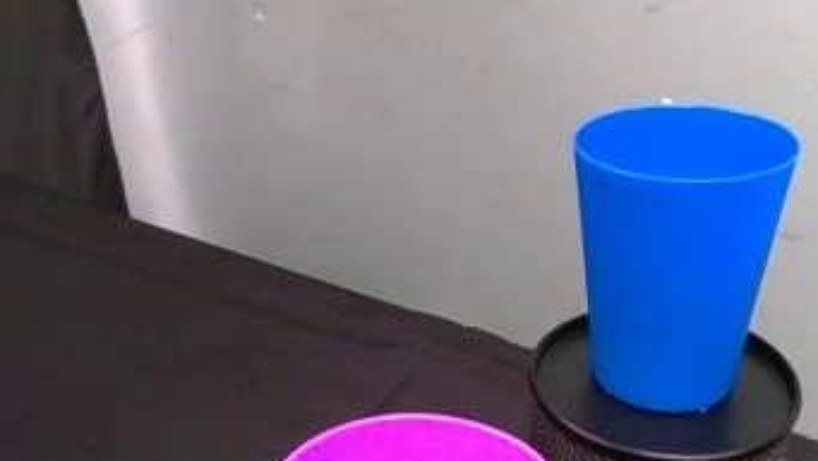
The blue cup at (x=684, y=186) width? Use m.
around 0.053 m
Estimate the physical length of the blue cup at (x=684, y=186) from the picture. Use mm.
around 100 mm
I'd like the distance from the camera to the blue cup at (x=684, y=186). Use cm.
around 24.9 cm
